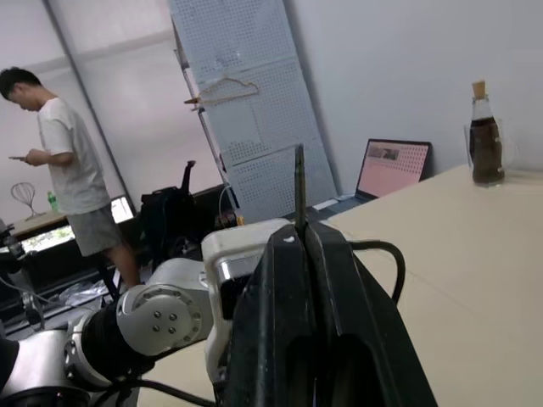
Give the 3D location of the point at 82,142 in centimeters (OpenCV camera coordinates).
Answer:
(-96.2, -32.8, 172.7)

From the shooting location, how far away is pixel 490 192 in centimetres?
64.8

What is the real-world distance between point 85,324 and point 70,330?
18 mm

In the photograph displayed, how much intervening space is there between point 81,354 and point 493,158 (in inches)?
29.35

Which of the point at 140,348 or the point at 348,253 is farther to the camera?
the point at 140,348

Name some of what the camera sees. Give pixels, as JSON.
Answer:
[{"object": "person", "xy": [71, 196]}]

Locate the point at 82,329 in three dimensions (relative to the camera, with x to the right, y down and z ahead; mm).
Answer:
(-161, 109, 289)

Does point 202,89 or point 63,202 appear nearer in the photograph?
point 202,89

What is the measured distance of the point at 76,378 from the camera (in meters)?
0.282

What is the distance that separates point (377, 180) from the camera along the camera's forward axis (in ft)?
3.670

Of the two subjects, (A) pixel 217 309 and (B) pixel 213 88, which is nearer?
(A) pixel 217 309

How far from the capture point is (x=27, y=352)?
29.2cm

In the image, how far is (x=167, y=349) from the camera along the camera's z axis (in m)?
0.279

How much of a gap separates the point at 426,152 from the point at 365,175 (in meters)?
0.286

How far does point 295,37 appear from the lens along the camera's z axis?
1.467 meters

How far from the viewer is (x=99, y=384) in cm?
28.4

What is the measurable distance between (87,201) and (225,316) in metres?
1.860

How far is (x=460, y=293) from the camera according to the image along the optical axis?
1.350 feet
